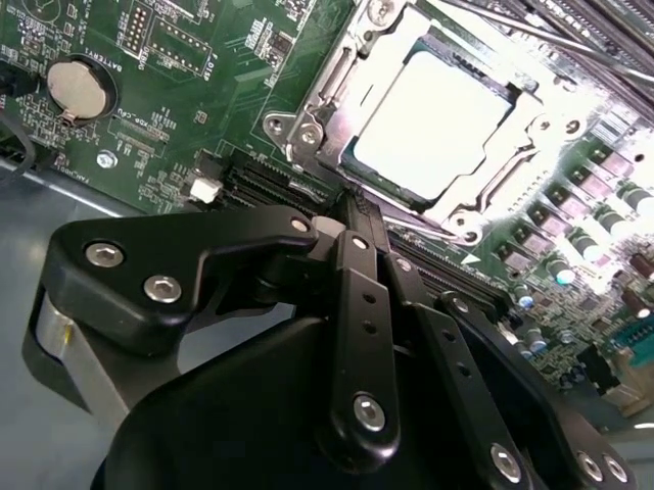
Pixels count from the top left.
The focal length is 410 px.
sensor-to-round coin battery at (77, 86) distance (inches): 5.6
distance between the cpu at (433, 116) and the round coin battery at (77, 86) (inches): 5.0
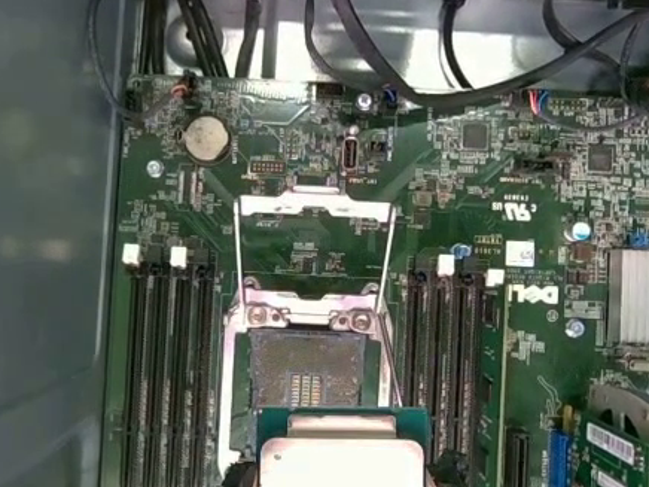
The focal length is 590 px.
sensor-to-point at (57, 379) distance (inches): 8.6
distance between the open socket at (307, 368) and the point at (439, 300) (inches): 2.6
